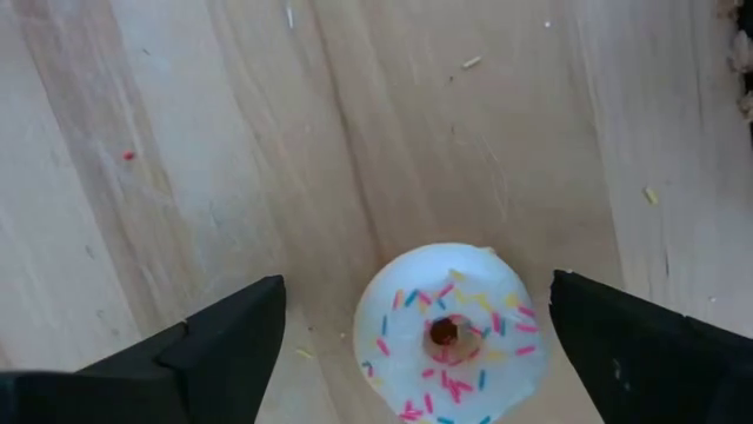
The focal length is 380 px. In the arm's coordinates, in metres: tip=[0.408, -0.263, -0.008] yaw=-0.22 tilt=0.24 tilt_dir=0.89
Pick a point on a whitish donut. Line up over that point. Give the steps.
Whitish donut: pixel (451, 333)
Where the gripper would land: (414, 282)
Error right in the image ≈ 0.006 m
Error up in the image ≈ -0.010 m
Image right, in the arm's axes = (cos(yaw), sin(yaw)) = (cos(-0.22), sin(-0.22)) = (0.976, -0.218)
Image up, in the arm's axes = (-sin(yaw), cos(yaw)) = (0.218, 0.976)
Move = error right × image right + error up × image up = 0.006 × (0.976, -0.218) + (-0.010) × (0.218, 0.976) = (0.004, -0.011) m
New position = tip + move = (0.408, -0.263) + (0.004, -0.011) = (0.412, -0.274) m
Distance to move = √(0.004² + (-0.011)²) = 0.012 m
Lined up already (within 0.02 m)? 0.012 < 0.02, so yes
